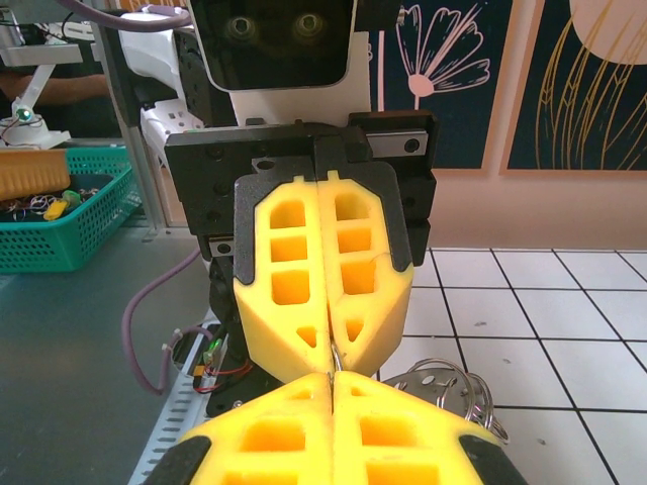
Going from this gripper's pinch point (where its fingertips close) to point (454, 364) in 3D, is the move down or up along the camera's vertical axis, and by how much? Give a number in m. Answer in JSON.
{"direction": "down", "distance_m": 0.096}

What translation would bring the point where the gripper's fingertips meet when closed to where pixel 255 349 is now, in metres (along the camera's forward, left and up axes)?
(0.025, 0.022, 0.004)

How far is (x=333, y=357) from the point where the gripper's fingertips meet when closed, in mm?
11

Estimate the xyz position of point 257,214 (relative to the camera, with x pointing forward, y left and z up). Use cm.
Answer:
(12.2, 2.0, 1.0)

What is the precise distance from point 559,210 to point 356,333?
28.23 inches

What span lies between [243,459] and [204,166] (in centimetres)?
10.6

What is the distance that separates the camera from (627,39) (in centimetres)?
56.1

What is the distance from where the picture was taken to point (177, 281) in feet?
2.012

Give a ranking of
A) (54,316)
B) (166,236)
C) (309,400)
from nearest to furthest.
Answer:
(309,400) → (54,316) → (166,236)

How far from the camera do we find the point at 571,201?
68.4 centimetres

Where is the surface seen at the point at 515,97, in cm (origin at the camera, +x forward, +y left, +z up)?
(61.1, -29.6, 23.0)

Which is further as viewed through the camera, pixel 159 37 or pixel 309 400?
pixel 159 37

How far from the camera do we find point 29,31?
669mm

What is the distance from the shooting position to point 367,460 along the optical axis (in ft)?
0.189

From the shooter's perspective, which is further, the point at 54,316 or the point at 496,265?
the point at 496,265

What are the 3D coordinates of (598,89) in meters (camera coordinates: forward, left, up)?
(0.596, -0.416, 0.237)

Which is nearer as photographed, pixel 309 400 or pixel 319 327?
pixel 309 400

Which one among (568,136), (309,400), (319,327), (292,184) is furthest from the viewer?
(568,136)

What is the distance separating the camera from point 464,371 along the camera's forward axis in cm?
44.4

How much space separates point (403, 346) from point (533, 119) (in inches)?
16.58

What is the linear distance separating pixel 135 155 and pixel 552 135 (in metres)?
0.686

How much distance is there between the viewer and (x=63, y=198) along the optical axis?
60.4 centimetres

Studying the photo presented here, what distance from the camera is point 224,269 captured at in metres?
0.378

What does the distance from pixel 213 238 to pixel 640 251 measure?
74.1 cm

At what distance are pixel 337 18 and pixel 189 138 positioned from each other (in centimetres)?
6.3

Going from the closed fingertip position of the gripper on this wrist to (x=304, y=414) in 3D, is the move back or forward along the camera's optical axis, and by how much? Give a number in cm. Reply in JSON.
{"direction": "back", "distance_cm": 2.3}

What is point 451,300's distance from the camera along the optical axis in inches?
21.81
